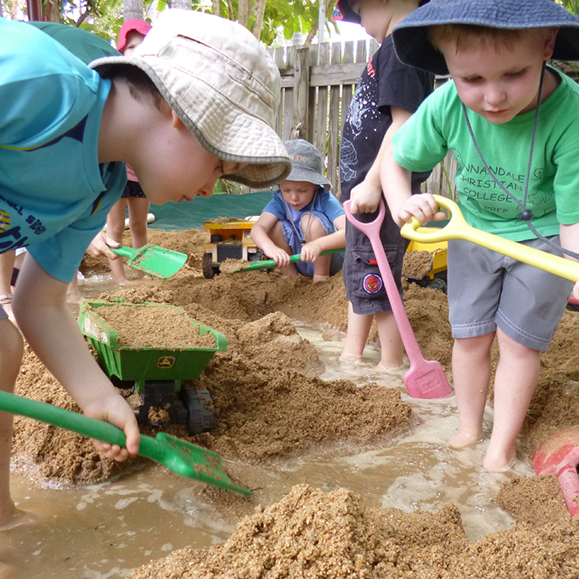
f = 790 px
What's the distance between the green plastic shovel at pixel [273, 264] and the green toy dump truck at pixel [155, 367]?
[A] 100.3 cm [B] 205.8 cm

[A]

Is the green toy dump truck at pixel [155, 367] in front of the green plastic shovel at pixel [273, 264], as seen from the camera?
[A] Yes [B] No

[A]

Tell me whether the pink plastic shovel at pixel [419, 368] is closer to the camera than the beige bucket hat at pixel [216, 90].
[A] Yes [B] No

[B]

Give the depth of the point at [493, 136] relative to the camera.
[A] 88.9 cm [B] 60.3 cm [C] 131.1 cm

[C]

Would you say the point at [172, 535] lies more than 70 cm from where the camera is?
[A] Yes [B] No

[A]

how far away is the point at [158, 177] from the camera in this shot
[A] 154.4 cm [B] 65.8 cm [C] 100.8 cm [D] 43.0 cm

[C]

